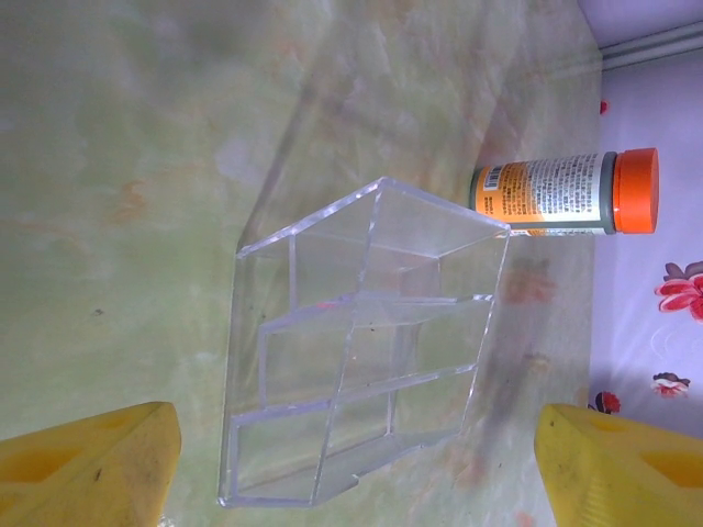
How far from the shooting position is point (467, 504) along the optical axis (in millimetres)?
323

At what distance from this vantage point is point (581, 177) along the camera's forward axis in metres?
0.262

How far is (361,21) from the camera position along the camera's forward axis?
213mm

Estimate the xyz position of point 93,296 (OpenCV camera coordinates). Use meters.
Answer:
(-0.075, 0.010, 0.124)

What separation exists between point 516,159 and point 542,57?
13.1 centimetres

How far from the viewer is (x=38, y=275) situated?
4.48 inches

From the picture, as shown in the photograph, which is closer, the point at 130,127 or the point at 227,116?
the point at 130,127

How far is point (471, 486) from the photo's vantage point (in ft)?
1.073

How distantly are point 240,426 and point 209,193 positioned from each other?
8.6 centimetres

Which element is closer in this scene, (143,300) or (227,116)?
(143,300)

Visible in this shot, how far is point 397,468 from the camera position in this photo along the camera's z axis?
249 mm

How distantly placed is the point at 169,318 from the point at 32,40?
0.085 metres

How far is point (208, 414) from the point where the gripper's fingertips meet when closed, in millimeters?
82

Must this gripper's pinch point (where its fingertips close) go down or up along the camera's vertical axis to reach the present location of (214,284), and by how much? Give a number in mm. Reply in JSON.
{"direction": "up", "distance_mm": 22}

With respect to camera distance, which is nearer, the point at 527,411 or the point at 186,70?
the point at 186,70

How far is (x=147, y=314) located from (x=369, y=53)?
0.166 metres

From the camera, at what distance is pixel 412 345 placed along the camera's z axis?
0.841ft

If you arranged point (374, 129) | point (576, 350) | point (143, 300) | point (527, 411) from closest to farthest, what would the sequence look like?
point (143, 300)
point (374, 129)
point (527, 411)
point (576, 350)

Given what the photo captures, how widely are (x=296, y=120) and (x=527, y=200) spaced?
17.3 cm

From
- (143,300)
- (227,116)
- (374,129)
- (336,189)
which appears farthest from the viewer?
(374,129)

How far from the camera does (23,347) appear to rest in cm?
11.2

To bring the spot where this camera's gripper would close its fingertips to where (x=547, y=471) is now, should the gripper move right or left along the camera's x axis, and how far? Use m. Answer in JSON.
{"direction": "right", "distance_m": 0.040}

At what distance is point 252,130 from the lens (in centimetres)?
16.5

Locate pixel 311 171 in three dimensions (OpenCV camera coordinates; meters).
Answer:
(-0.018, -0.040, 0.190)

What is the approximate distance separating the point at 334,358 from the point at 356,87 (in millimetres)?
132

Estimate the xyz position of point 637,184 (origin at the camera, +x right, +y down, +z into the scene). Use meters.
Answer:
(0.164, -0.045, 0.245)

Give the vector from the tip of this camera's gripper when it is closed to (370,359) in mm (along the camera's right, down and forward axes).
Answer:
(9, 20, 129)
